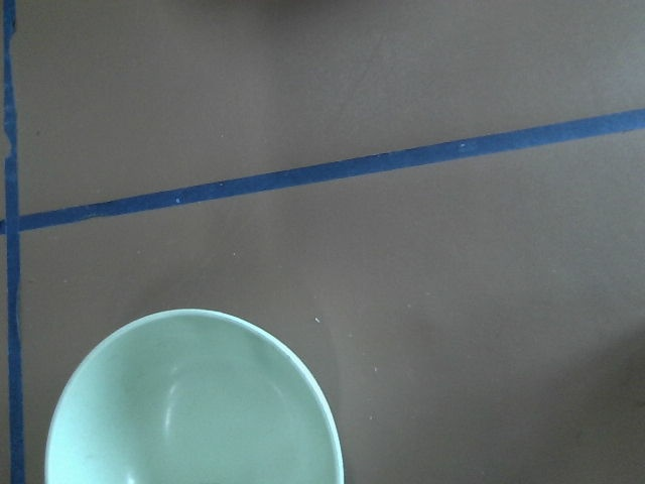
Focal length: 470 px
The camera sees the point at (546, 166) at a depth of 24.1 centimeters.
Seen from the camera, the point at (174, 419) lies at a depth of 25.3 centimeters.
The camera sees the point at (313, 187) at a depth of 26.2 centimeters.
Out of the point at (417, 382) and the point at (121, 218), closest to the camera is the point at (417, 382).
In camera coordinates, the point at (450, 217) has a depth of 24.7 centimeters.
